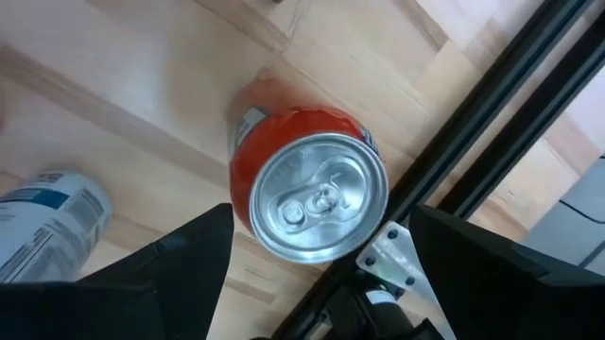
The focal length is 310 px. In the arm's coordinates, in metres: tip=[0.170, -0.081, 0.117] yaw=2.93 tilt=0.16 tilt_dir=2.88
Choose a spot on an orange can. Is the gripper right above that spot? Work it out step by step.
Orange can: pixel (309, 193)
Spot straight below the gripper: (327, 211)
Gap right in the image ~ -0.007 m
Gap up in the image ~ 0.009 m
Image right, in the arm's axes = (cos(yaw), sin(yaw)) = (cos(2.93), sin(2.93)) = (-0.978, 0.210)
Image up, in the arm's axes = (-sin(yaw), cos(yaw)) = (-0.210, -0.978)
Move = gap right * image right + gap up * image up = -0.007 * (-0.978, 0.210) + 0.009 * (-0.210, -0.978) = (0.005, -0.010) m
Goal = tip + move = (0.170, -0.081) + (0.005, -0.010) = (0.175, -0.091) m
Distance to move = sqrt(0.005**2 + (-0.010)**2) = 0.011 m
Lined up (within 0.02 m)? 0.011 < 0.02, so yes
